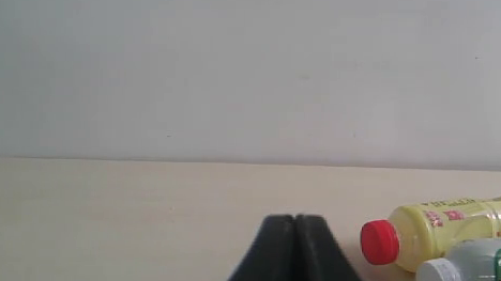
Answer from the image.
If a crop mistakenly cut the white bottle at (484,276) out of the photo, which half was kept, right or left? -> left
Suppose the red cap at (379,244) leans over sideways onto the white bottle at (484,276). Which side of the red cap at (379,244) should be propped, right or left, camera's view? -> right
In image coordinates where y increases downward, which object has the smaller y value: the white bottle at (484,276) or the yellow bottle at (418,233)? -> the yellow bottle
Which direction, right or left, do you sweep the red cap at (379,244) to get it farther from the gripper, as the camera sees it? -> right
